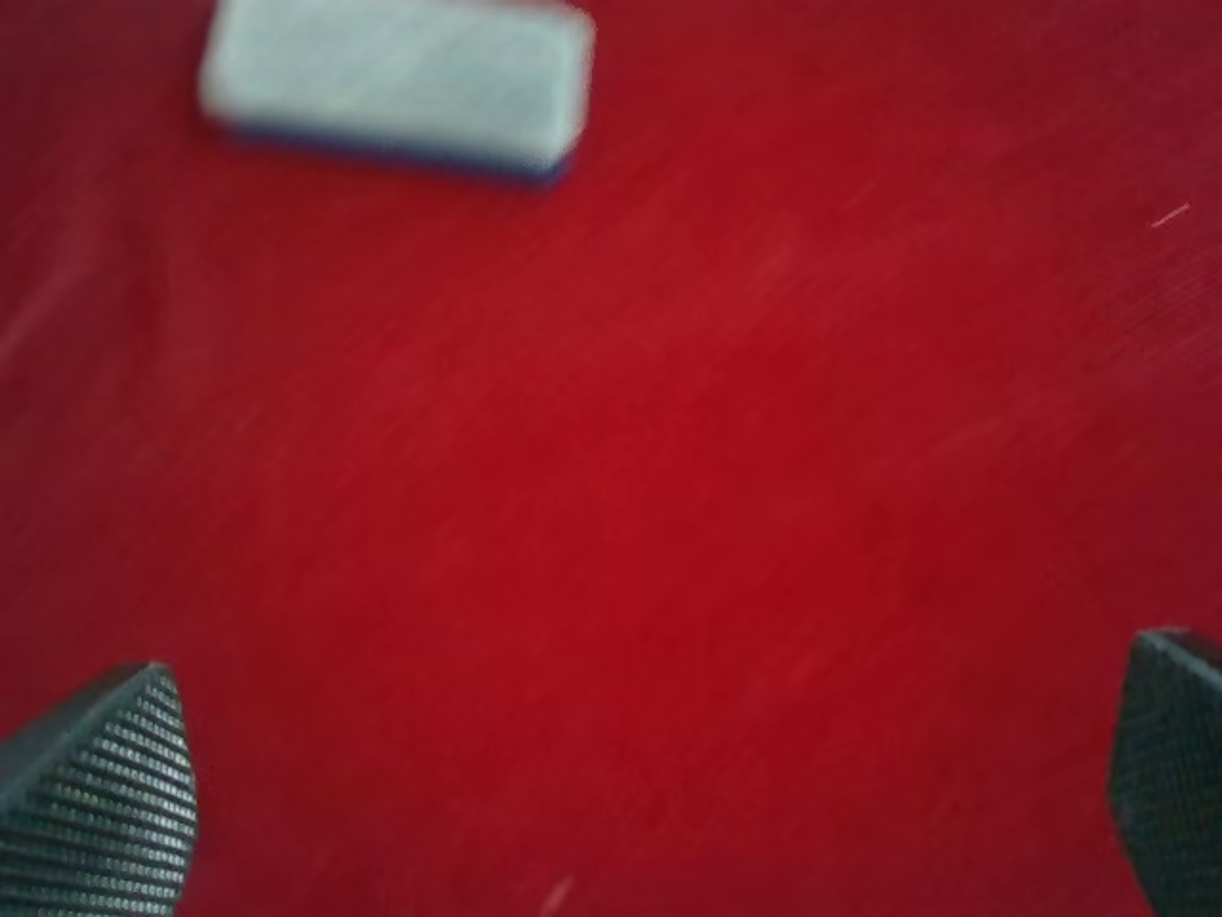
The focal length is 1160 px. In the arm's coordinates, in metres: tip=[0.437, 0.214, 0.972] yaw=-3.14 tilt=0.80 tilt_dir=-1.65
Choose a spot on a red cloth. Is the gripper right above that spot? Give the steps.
Red cloth: at (676, 533)
Spot straight below the gripper: (574, 859)
Gap right in the picture: about 0.033 m
Gap up in the picture: about 0.093 m
Picture right, in the arm's axes = (cos(yaw), sin(yaw)) = (cos(-3.14), sin(-3.14)) = (-1.000, -0.002)
Picture up, in the arm's axes = (-sin(yaw), cos(yaw)) = (0.002, -1.000)
Move = gap right * picture right + gap up * picture up = 0.033 * (-1.000, -0.002) + 0.093 * (0.002, -1.000) = (-0.033, -0.093) m
New position = tip + move = (0.437, 0.214) + (-0.033, -0.093) = (0.404, 0.121) m
Distance to move = sqrt((-0.033)^2 + (-0.093)^2) = 0.099 m
Lined up (within 0.02 m)? 0.099 >= 0.02, so no
